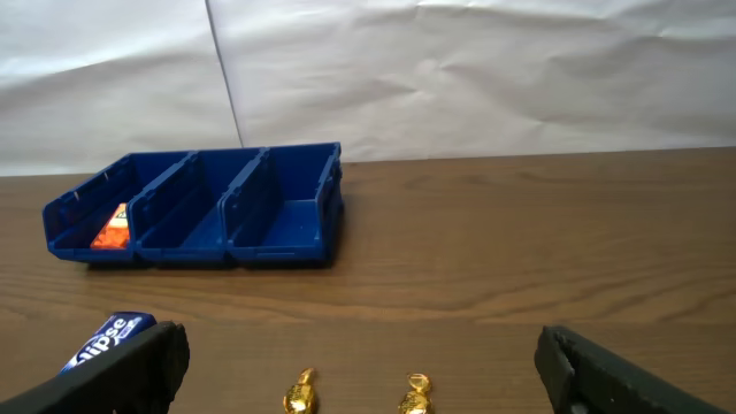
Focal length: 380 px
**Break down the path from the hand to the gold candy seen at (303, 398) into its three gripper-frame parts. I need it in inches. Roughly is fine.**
2 in left, then 6 in down, then 3 in forward

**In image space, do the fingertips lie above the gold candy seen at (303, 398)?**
yes

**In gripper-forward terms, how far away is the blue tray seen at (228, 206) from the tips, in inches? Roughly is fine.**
10 in

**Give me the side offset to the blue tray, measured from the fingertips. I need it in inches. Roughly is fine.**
6 in left

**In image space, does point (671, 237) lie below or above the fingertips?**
above

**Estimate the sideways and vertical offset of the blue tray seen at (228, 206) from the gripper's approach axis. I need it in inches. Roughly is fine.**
6 in left, then 4 in down

